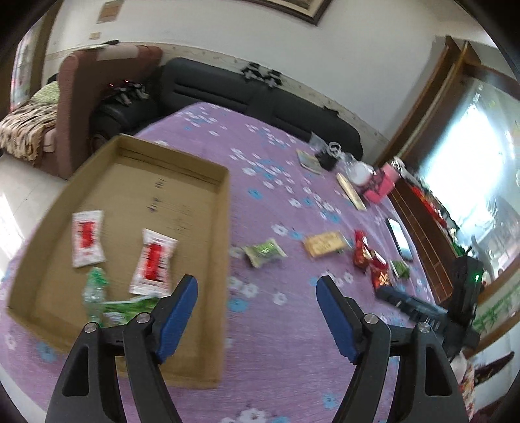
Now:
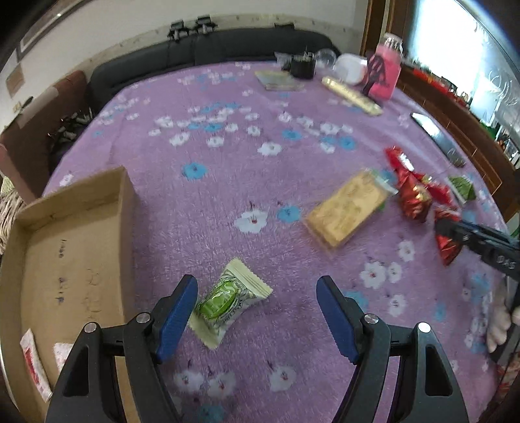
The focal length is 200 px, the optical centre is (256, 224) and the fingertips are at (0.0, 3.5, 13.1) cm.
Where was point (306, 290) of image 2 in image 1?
[297, 266]
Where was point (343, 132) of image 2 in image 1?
[335, 212]
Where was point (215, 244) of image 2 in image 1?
[261, 230]
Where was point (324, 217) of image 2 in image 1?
[313, 242]
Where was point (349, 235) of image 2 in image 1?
[322, 254]
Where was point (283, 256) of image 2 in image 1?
[291, 249]
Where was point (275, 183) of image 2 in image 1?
[294, 220]
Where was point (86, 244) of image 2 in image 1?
[182, 192]
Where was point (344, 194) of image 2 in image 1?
[324, 236]
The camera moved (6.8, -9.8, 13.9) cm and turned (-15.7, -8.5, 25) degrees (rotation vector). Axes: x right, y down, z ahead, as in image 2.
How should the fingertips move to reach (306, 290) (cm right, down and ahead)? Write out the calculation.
Same point in image 1: (297, 266)
Lens distortion: small
Corrected for the turn = (297, 266) rotated by (15.7, 8.5, -25) degrees = (331, 184)
Disparity in y = 184 - 290 = -106 px
Pixels from centre = 184 - 224 = -40 px
Depth = (focal length · move down - pixels from centre · move ahead) / disparity = (200 · (-9.8) - (-40) · 13.9) / (-106) = (-1960 - (-556)) / (-106) = -1404 / (-106) = 13.2 cm
Right of the camera ≈ 3.5 cm
Down from the camera ≈ 4.6 cm
From the fingertips = (right, down, depth) - fingertips = (3.5, 4.6, 13.2) - (0.0, 3.5, 13.1) = (3.5, 1.1, 0.1) cm
Between the fingers? maybe
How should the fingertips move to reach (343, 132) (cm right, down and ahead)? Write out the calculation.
Same point in image 1: (335, 212)
Lens distortion: too large to triangulate
Depth by eye ≈ 23.7 cm
Right of the camera ≈ 11.9 cm
Down from the camera ≈ -12.6 cm
From the fingertips = (right, down, depth) - fingertips = (11.9, -12.6, 23.7) - (0.0, 3.5, 13.1) = (11.9, -16.1, 10.6) cm
Between the fingers? no
